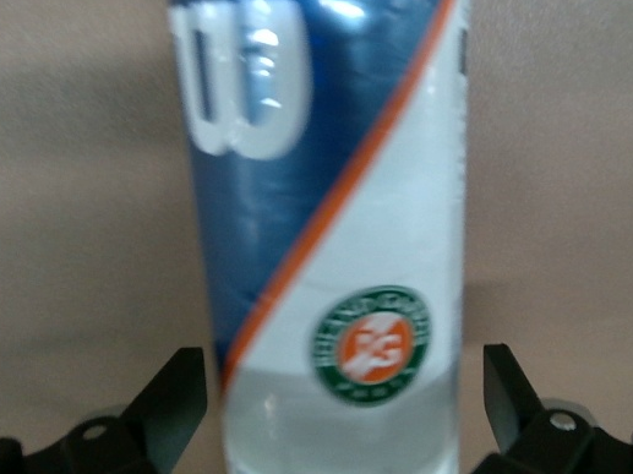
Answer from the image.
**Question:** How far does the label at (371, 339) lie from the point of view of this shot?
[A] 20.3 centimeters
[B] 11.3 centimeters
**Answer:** [B] 11.3 centimeters

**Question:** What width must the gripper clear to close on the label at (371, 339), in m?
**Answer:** 0.031 meters

